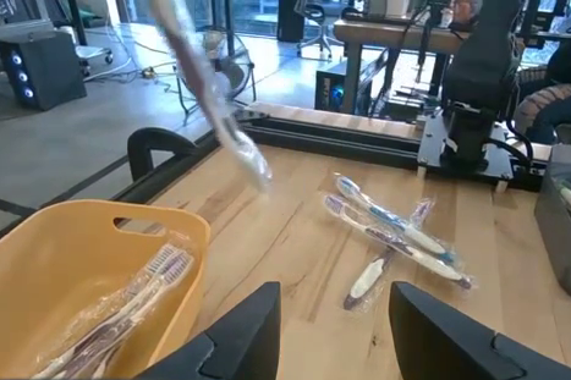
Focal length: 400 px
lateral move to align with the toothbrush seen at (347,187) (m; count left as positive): -0.042
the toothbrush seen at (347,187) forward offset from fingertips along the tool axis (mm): 391
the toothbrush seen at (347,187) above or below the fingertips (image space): above
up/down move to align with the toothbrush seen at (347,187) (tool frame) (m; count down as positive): 0.073
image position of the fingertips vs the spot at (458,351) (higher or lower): higher
